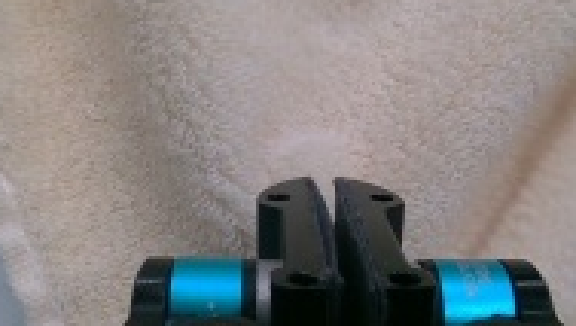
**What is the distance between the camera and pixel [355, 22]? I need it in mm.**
approx. 169 mm

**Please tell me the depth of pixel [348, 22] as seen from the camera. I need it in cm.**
approx. 16.9 cm

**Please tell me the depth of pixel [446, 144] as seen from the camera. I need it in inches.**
approx. 5.6 in

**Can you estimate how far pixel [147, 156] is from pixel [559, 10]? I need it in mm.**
approx. 111 mm

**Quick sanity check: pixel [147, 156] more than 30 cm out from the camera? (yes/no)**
no

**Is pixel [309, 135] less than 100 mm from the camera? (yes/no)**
no

